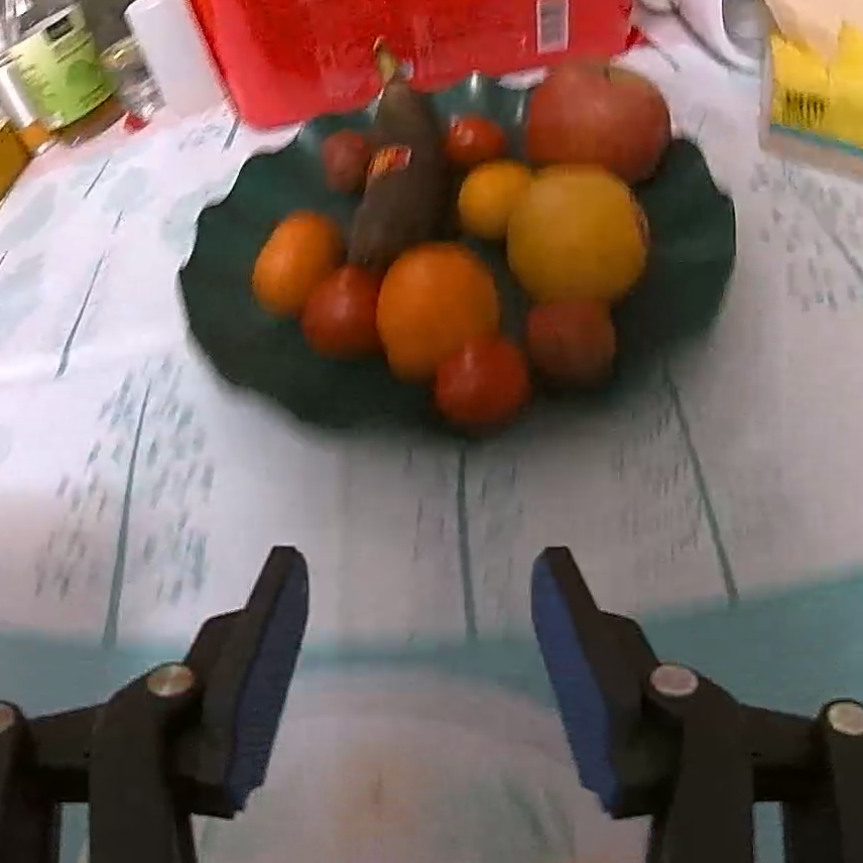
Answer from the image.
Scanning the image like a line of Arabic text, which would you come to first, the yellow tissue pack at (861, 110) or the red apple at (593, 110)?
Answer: The yellow tissue pack.
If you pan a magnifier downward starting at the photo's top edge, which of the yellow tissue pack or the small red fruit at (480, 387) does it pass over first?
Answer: The yellow tissue pack.
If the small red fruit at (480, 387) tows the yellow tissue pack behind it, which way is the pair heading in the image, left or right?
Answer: Left.
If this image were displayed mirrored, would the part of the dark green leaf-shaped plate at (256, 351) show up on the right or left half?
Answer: Right.
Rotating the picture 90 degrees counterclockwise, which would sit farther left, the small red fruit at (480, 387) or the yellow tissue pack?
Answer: The yellow tissue pack.
